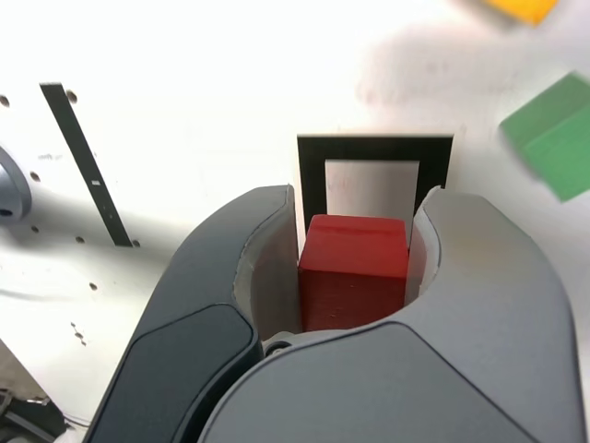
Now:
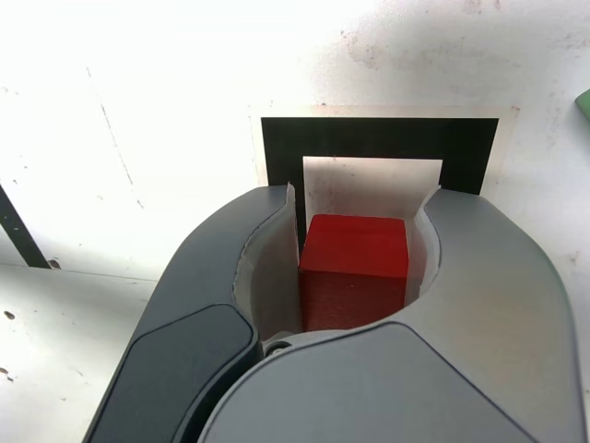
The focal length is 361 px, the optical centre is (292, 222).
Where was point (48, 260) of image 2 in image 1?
[131, 240]
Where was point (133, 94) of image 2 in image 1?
[210, 121]
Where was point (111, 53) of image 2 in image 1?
[198, 95]
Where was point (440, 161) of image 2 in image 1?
[417, 166]
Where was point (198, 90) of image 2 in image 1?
[255, 119]
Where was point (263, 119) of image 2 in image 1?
[298, 138]
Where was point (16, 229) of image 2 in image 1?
[110, 217]
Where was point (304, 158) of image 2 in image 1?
[326, 162]
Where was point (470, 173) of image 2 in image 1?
[438, 172]
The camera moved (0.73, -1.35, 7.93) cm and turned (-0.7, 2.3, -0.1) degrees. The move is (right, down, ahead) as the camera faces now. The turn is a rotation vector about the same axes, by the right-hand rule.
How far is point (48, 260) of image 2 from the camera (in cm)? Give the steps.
In image 1: (131, 240)
Lens distortion: small
Corrected for the turn = (131, 240) rotated by (0.7, -2.3, 0.1) degrees = (113, 236)
Shift in x = 113 - 48 = 65 px
Pixels from centre = 113 - 292 = -179 px
Depth = (focal length * move right - pixels from centre * move ahead) / shift = (361 * 0.73 - (-179) * 7.93) / 65 = (263.53 - (-1419.47)) / 65 = 1683 / 65 = 25.9 cm
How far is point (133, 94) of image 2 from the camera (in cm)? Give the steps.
In image 1: (210, 121)
Lens distortion: small
Corrected for the turn = (210, 121) rotated by (0.7, -2.3, 0.1) degrees = (194, 115)
Shift in x = 194 - 133 = 61 px
Pixels from centre = 194 - 292 = -98 px
Depth = (focal length * move right - pixels from centre * move ahead) / shift = (361 * 0.73 - (-98) * 7.93) / 61 = (263.53 - (-777.14)) / 61 = 1040.67 / 61 = 17.1 cm
